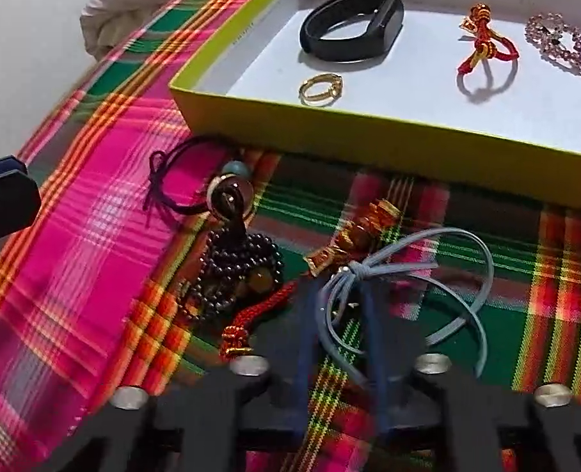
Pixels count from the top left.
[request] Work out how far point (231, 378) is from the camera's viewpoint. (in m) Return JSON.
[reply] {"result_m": 0.080}
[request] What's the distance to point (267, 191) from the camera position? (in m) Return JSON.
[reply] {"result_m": 0.169}
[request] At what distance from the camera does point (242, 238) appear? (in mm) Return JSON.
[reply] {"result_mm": 134}
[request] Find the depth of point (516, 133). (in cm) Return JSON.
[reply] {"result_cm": 14.6}
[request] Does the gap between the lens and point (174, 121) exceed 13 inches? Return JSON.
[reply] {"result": false}
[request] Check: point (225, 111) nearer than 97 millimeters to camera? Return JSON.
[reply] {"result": false}
